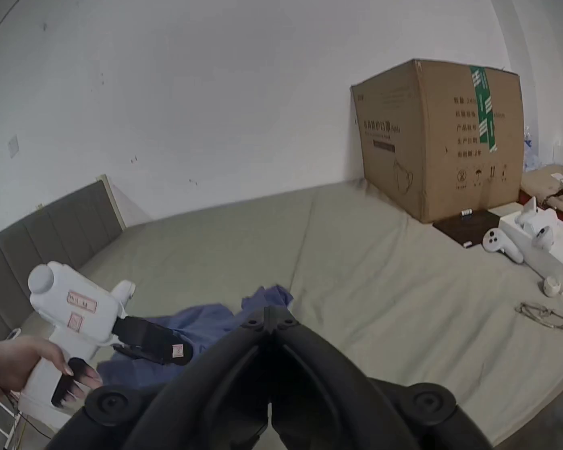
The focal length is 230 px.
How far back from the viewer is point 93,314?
19.5cm

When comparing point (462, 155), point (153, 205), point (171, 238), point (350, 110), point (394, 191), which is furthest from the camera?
point (153, 205)

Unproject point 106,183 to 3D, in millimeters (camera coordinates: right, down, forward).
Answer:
(-1096, -253, 1145)

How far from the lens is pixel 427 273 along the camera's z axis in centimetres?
44.7

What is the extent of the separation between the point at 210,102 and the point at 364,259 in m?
1.012

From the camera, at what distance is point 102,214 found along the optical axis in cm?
105.9

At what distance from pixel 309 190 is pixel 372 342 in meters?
0.888

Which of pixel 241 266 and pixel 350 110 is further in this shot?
pixel 350 110

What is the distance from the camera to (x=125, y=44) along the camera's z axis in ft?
2.654

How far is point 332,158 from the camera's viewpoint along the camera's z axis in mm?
1150

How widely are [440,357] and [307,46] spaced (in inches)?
49.69

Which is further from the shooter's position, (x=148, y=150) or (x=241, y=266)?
(x=148, y=150)

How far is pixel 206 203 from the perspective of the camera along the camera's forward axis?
1.235 meters

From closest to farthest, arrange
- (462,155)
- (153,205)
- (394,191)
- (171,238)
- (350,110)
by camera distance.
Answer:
(462,155) < (394,191) < (171,238) < (350,110) < (153,205)

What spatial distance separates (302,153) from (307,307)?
34.35 inches

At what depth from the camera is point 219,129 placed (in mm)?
1071

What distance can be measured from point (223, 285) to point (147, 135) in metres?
1.007

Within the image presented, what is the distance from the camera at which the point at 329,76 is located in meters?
0.968

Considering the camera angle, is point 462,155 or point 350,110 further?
point 350,110

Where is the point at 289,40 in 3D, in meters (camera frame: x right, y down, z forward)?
(0.053, -0.902, 0.885)

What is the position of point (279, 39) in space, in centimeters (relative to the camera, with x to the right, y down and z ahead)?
(0.7, -90.8, 88.0)

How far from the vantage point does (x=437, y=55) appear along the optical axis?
87.6 cm

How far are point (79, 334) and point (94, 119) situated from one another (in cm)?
143.8
